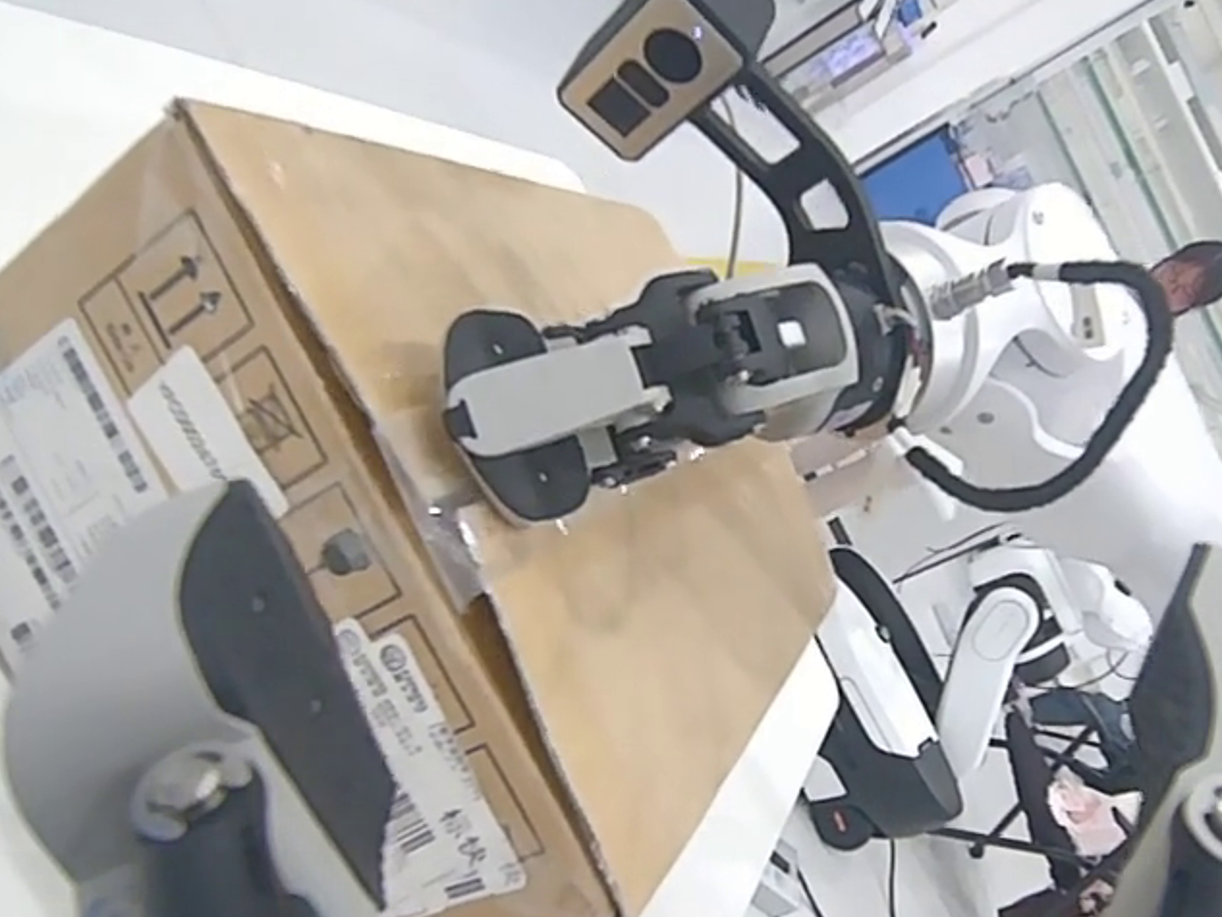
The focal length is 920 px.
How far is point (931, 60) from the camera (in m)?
5.720
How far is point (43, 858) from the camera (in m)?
0.270
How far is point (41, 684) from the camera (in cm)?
7.4
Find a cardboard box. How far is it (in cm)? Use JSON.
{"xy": [248, 302], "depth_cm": 22.5}
